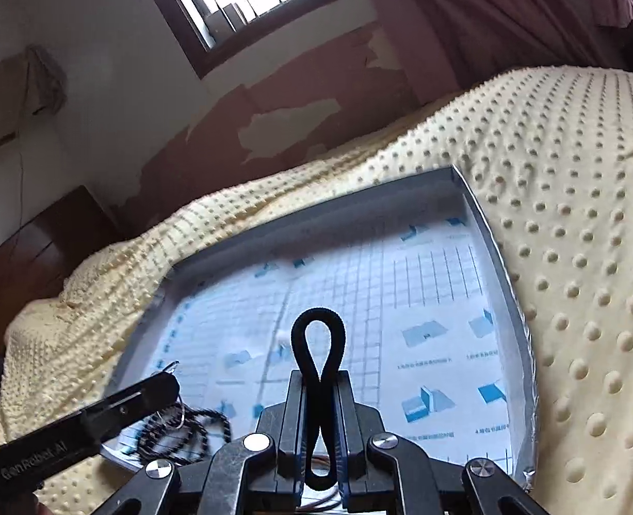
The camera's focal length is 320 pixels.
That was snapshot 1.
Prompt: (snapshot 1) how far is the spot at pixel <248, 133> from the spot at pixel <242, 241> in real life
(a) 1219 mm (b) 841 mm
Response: (b) 841 mm

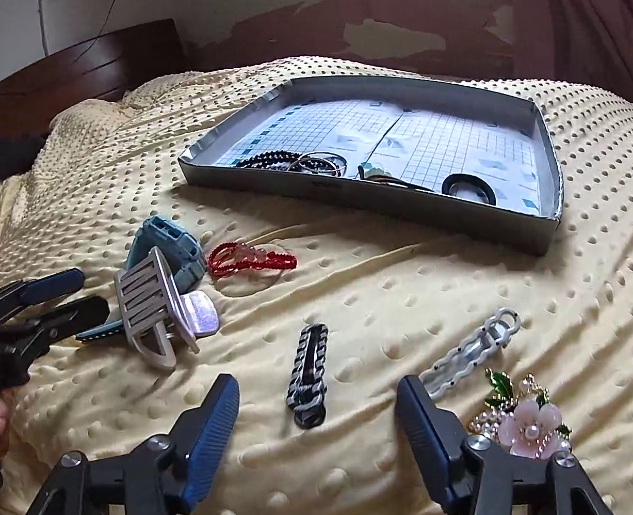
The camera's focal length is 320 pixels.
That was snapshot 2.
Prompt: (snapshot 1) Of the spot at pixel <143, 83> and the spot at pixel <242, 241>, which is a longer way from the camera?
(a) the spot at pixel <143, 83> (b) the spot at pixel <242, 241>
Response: (a) the spot at pixel <143, 83>

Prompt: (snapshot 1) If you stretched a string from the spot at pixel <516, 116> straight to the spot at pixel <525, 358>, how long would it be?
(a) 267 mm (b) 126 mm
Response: (a) 267 mm

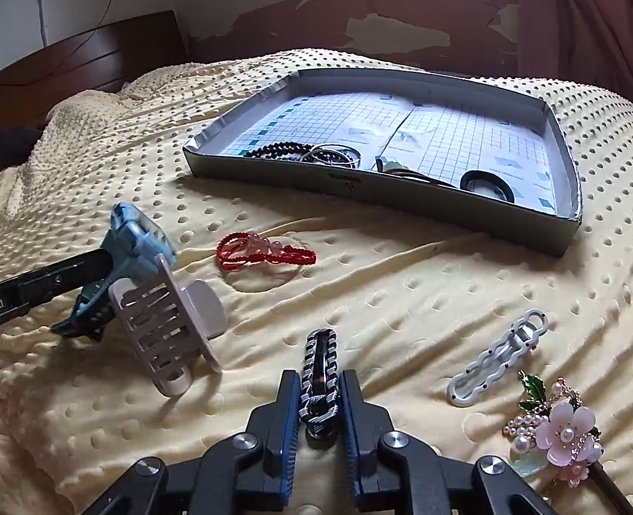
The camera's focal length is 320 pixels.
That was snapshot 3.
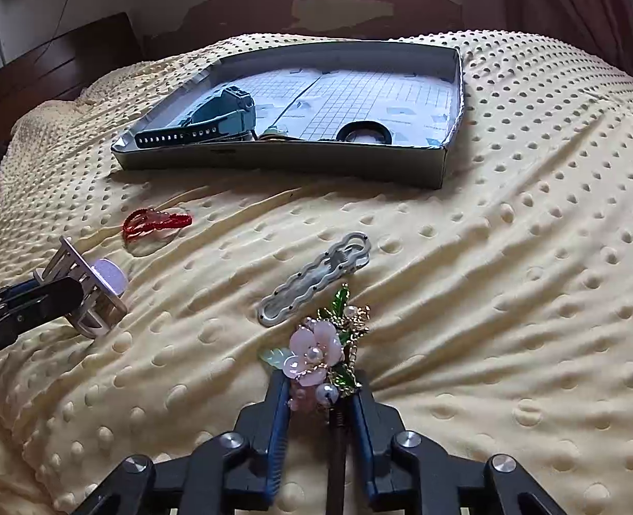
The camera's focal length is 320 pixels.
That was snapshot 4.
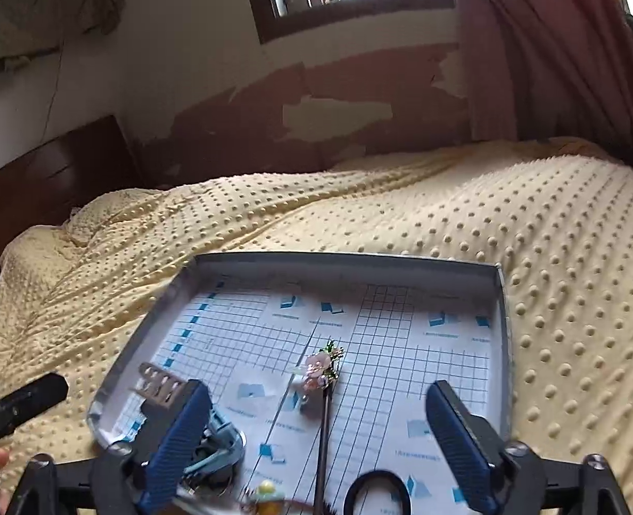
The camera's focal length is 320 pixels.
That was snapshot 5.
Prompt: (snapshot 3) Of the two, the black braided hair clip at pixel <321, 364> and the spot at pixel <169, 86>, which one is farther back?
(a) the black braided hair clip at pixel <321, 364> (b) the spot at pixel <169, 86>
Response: (b) the spot at pixel <169, 86>

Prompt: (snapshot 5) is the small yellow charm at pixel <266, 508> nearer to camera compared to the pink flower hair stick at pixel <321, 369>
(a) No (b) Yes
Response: (b) Yes

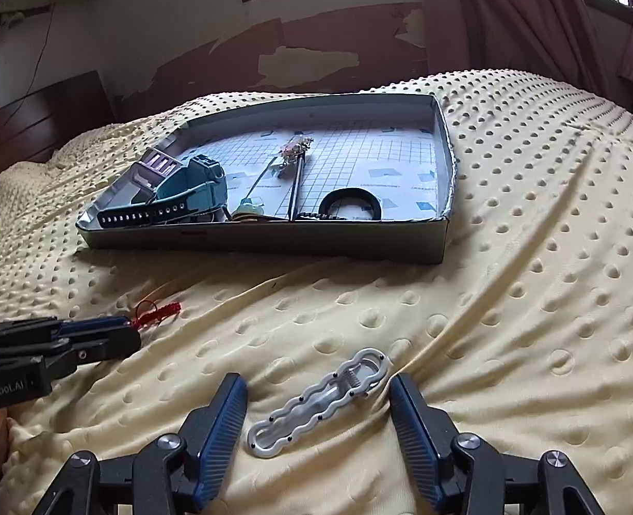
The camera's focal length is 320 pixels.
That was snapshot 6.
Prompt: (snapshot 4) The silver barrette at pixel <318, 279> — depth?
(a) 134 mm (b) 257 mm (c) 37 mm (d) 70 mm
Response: (a) 134 mm

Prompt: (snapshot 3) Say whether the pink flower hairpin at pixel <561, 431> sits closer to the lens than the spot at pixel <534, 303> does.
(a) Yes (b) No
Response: (a) Yes

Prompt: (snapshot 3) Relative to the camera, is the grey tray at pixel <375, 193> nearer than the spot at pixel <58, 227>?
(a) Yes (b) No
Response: (a) Yes

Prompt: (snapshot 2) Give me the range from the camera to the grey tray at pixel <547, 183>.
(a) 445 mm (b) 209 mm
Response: (b) 209 mm

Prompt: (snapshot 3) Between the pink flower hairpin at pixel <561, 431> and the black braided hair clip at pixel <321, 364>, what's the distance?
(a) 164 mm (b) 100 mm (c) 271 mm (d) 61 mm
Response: (b) 100 mm

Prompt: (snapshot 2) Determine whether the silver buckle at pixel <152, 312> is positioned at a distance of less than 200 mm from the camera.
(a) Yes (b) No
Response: (a) Yes

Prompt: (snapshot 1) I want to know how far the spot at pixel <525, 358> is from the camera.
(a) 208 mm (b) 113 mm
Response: (b) 113 mm

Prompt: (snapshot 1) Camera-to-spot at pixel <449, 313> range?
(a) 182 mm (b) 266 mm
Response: (a) 182 mm

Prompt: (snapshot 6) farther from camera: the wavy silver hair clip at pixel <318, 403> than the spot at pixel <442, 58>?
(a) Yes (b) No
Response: (b) No

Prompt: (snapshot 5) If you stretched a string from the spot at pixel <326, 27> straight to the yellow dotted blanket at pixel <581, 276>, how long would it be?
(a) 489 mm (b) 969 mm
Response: (b) 969 mm

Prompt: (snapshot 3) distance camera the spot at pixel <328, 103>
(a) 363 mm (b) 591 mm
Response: (a) 363 mm

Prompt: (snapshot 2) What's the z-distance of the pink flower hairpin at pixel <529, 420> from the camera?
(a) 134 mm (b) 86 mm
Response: (b) 86 mm

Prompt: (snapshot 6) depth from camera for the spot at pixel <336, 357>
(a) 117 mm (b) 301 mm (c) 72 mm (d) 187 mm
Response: (a) 117 mm

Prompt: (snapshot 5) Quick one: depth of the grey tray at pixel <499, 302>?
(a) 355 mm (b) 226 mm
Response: (b) 226 mm

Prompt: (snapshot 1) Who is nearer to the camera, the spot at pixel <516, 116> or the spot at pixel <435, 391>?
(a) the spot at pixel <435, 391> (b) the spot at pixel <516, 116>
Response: (a) the spot at pixel <435, 391>

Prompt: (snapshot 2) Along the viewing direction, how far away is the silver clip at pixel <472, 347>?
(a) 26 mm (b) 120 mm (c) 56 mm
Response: (b) 120 mm

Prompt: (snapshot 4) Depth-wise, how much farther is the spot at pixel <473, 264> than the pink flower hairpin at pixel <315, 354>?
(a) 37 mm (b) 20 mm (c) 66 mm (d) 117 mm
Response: (b) 20 mm

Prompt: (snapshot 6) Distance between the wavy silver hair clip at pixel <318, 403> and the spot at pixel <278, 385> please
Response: 18 mm

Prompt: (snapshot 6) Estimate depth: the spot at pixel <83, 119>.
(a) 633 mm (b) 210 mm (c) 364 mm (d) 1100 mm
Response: (d) 1100 mm

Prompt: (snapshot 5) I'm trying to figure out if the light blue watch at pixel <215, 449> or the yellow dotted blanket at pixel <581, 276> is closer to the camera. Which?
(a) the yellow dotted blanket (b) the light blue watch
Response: (b) the light blue watch

